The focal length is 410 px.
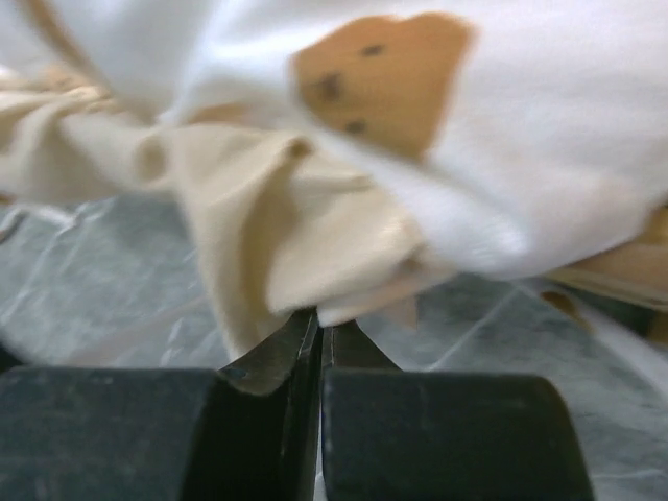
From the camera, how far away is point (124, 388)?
0.108 ft

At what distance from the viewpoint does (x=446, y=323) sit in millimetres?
197

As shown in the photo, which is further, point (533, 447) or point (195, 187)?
point (195, 187)

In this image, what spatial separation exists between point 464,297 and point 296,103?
0.436 feet

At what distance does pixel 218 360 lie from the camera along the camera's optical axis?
0.832 ft

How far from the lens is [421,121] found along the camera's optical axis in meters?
0.085

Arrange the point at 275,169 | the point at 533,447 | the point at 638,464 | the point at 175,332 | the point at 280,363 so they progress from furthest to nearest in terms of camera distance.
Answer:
1. the point at 175,332
2. the point at 638,464
3. the point at 275,169
4. the point at 280,363
5. the point at 533,447

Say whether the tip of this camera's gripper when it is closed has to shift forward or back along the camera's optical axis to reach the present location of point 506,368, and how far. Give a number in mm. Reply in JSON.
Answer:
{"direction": "forward", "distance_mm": 34}

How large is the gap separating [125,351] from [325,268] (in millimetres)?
253

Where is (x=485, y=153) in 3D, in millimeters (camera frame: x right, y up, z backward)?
(29, 19, -82)

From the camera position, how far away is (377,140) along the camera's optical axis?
0.091 meters

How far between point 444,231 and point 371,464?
6.5 cm

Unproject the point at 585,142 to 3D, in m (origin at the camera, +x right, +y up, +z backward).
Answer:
(0.047, 0.021, -0.079)

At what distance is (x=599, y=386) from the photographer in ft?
0.549

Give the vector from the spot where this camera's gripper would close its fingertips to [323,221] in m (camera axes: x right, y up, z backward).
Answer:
(0.000, 0.025, 0.045)

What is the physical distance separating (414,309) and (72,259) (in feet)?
0.941

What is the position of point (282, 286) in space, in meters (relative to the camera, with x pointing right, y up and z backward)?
(-0.016, -0.010, -0.108)

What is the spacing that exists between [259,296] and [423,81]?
0.227ft

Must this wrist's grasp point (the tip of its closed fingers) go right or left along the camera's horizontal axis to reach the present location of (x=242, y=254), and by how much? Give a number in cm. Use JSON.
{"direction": "left", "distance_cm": 2.1}

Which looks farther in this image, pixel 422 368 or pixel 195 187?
pixel 422 368

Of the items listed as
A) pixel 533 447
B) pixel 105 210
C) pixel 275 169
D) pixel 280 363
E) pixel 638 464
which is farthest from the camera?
pixel 105 210

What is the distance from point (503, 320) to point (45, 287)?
0.360 m

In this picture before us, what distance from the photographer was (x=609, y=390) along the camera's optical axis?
0.166m

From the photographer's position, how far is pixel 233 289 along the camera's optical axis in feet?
0.363

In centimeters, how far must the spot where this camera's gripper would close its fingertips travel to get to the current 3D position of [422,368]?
7.8

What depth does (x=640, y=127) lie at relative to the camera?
0.252 ft

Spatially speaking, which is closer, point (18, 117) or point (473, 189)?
point (473, 189)
